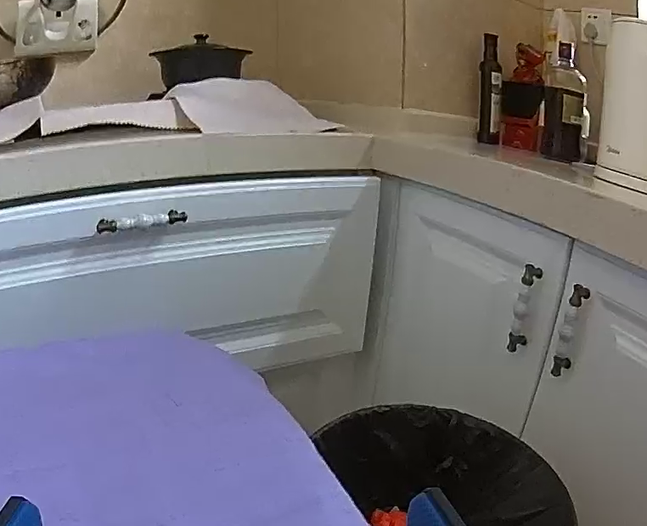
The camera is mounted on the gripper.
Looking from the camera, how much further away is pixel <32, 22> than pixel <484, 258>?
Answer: 19.8 cm
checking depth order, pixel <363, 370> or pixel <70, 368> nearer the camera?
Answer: pixel <70, 368>
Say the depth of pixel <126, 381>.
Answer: 39.3 cm
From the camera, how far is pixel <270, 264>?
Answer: 76.9 cm
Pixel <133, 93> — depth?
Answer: 114.1 cm
